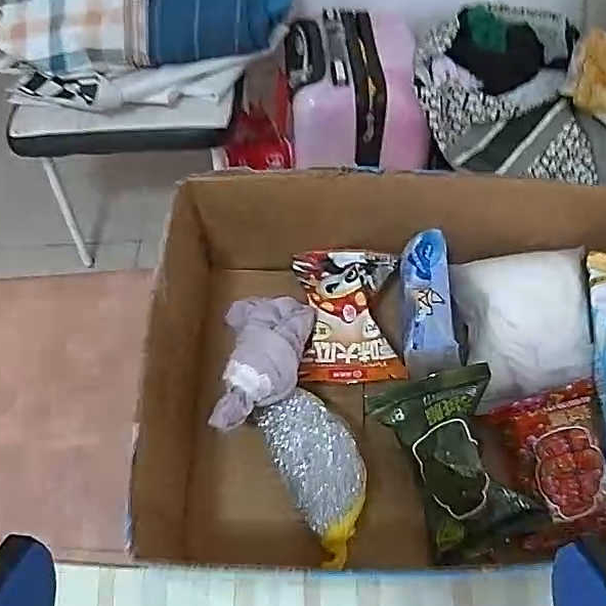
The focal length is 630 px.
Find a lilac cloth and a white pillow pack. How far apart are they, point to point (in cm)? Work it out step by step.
Lilac cloth: pixel (261, 349), depth ≈ 38.3 cm
White pillow pack: pixel (522, 318), depth ≈ 40.7 cm
Gap across the image ≈ 17.5 cm
Depth gap = 40.7 - 38.3 = 2.4 cm
Total distance = √(gap across the image² + depth gap²) = √(17.5² + 2.4²) = 17.7 cm
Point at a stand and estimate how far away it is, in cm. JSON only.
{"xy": [126, 127], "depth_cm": 99.6}
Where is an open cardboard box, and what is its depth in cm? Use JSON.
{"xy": [174, 380], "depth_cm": 39.8}
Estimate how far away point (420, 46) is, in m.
1.008
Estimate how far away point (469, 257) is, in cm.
47.3
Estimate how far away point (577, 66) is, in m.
0.955
